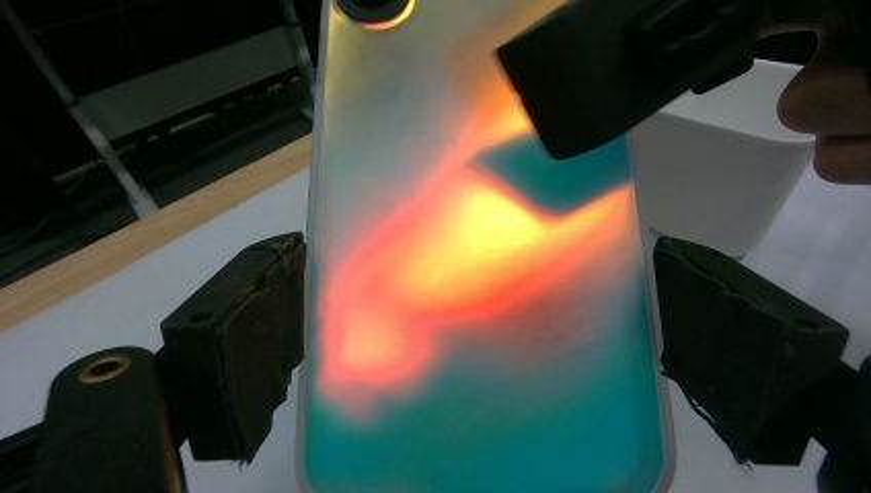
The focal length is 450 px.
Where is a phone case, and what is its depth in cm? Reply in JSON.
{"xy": [481, 383], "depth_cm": 8.5}
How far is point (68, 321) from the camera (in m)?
0.322
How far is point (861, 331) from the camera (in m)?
0.249
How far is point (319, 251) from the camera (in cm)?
9.1
